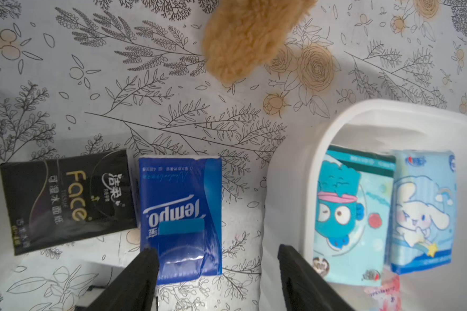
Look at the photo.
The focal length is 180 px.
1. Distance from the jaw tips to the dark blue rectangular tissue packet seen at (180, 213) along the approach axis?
0.020 meters
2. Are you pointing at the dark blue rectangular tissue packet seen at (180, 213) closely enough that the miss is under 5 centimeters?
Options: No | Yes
Yes
